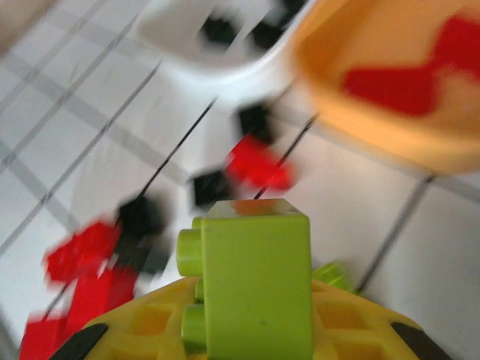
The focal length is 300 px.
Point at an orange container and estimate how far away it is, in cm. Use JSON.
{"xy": [343, 35], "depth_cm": 26.0}
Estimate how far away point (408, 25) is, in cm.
26.1
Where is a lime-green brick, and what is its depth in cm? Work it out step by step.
Position in the image: (257, 283)
Opposite edges: (203, 281), (310, 279)
Size in pixels = √((310 − 203)² + (281 − 279)²) = 107 px
Real size ≈ 1.9 cm
Depth = focal length × real size / size in pixels = 300 × 1.9 / 107 = 5.3 cm
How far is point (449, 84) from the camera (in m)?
0.229
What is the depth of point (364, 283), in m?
0.195
